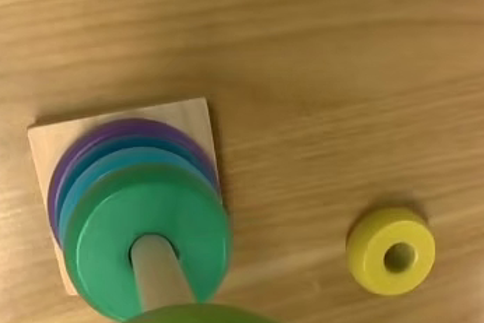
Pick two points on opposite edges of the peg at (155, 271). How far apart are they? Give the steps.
True span ≈ 1.4 cm
Edge pixels: (134, 276), (179, 266)
Span in the image = √((179 - 134)² + (276 - 266)²) = 46 px
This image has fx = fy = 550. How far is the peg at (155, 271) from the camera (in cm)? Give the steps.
Distance = focal length × true span / span in the image = 550 × 1.4 / 46 = 16.7 cm
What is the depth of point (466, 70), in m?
0.298
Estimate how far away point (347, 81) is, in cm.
28.7
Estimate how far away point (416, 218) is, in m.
0.296
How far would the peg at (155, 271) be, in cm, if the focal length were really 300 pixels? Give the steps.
Distance = focal length × true span / span in the image = 300 × 1.4 / 46 = 9.1 cm
